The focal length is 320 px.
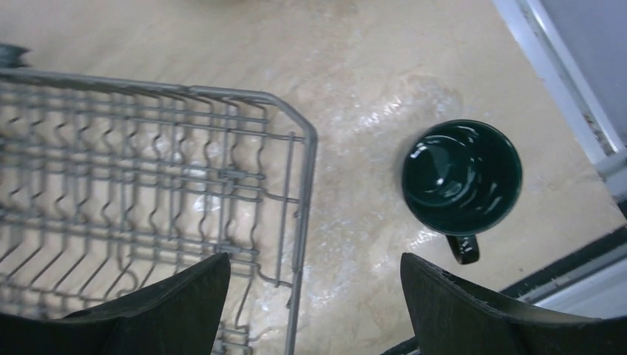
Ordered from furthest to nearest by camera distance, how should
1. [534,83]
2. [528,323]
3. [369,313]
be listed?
[369,313]
[534,83]
[528,323]

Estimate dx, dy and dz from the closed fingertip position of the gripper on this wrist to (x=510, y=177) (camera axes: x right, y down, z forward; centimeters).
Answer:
(14.8, -3.9, 9.6)

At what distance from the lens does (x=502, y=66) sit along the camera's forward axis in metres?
0.31

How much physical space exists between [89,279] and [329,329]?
0.29 metres

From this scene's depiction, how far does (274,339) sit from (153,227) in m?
0.19

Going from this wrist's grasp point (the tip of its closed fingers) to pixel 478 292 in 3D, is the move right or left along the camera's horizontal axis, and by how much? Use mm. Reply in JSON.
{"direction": "right", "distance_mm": 48}

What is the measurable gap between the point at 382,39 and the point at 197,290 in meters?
0.29

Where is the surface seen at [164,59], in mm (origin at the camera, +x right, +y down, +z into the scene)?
(-166, -131, 342)

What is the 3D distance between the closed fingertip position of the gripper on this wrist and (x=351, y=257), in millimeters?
206

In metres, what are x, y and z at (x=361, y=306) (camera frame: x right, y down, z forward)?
(0.046, 0.136, 0.349)

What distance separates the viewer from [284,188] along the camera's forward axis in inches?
13.42

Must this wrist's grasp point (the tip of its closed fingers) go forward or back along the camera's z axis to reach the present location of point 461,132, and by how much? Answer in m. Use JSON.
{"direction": "forward", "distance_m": 0.121}

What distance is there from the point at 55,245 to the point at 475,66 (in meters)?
0.51

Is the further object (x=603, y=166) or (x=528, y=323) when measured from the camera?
(x=603, y=166)

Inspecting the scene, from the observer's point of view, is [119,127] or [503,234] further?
[119,127]

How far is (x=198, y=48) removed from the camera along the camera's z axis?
33.7 centimetres

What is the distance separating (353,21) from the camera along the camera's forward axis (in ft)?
1.04

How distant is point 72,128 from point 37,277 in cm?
19.1

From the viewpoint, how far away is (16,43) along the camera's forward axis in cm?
35.9

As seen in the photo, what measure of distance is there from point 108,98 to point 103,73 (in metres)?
0.03

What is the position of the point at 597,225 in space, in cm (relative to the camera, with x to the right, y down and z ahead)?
(27.6, 4.4, 31.3)

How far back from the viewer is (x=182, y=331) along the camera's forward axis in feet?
0.31

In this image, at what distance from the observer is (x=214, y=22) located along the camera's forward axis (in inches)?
13.08

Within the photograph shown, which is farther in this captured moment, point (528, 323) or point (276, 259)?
point (276, 259)

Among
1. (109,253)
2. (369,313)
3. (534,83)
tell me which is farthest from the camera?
(109,253)

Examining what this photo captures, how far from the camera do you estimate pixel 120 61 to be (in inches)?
13.68

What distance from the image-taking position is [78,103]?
0.36m
